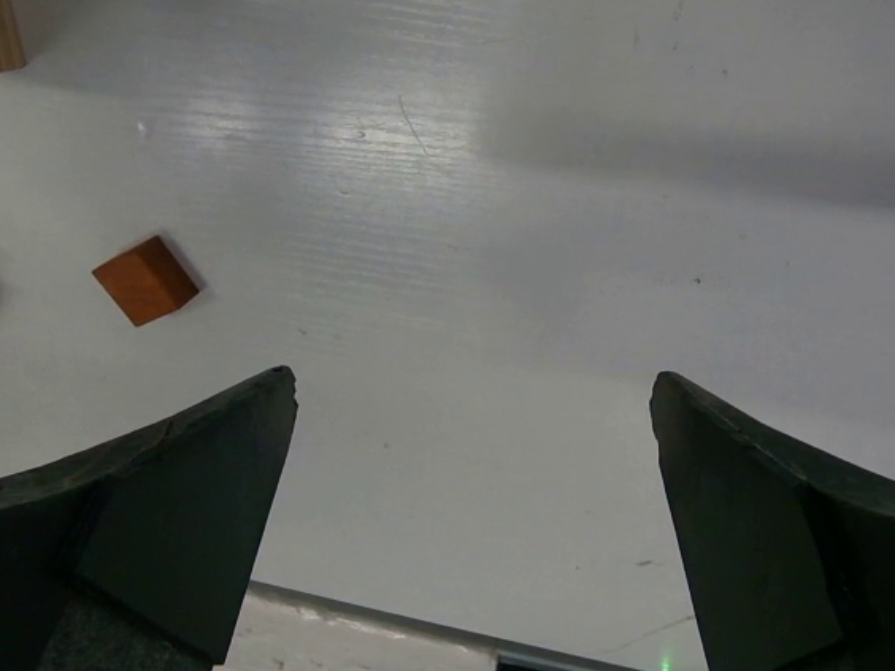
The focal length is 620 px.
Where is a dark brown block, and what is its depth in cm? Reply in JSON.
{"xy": [148, 284], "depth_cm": 25.6}
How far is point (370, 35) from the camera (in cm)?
20.1
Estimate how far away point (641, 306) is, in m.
0.23
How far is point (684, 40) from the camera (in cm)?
18.3
